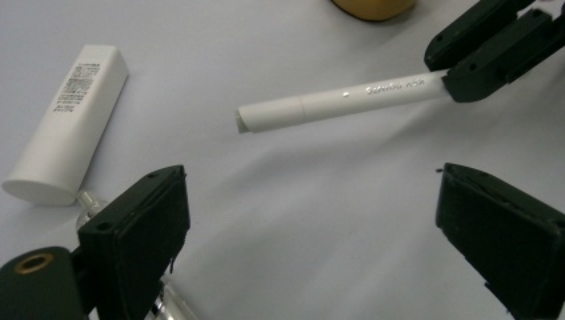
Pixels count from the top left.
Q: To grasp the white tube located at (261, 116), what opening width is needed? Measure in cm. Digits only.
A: 1
